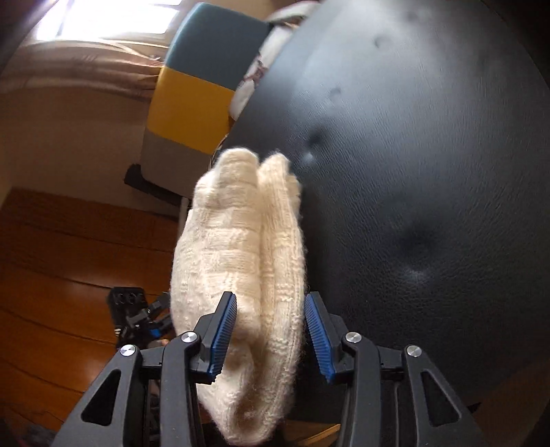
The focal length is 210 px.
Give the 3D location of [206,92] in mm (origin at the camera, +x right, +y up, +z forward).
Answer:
(-311, 698, 820)

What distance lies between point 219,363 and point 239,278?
0.065 meters

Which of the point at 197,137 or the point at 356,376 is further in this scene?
the point at 197,137

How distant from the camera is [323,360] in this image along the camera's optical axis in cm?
7.4

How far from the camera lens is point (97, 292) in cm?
101.2

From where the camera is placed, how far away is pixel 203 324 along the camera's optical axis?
0.088 meters

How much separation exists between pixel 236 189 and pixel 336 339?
0.401 ft

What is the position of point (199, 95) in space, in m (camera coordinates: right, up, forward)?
(-0.345, 0.689, 0.826)

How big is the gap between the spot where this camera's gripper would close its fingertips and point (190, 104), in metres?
1.078

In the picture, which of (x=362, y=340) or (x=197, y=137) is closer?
(x=362, y=340)

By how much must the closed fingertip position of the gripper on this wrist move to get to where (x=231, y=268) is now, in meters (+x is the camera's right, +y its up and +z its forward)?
(-0.027, 0.016, 0.009)

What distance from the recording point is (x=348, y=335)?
3.00 inches

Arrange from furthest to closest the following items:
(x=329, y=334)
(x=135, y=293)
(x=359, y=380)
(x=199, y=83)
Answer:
1. (x=199, y=83)
2. (x=135, y=293)
3. (x=329, y=334)
4. (x=359, y=380)

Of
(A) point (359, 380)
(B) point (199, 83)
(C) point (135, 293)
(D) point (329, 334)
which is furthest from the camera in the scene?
(B) point (199, 83)

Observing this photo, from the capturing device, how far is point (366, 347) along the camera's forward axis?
0.069 meters

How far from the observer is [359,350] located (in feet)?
0.220

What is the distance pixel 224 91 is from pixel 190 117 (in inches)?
8.67

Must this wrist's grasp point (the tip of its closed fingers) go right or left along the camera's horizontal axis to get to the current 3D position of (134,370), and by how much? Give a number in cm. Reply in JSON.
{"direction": "left", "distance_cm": 5.0}

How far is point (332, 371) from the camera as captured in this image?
64 millimetres

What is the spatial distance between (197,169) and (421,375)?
1266mm

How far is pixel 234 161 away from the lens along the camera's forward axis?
0.156m

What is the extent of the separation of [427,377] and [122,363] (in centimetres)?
11.2

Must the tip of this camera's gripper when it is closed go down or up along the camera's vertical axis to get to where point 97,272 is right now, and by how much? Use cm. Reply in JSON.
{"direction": "down", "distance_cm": 19.9}

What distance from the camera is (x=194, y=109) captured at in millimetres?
877

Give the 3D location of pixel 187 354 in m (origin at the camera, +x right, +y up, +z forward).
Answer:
(-0.032, -0.045, 0.068)

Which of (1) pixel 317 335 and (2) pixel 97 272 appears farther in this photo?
(2) pixel 97 272

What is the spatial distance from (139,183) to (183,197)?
13.53 inches
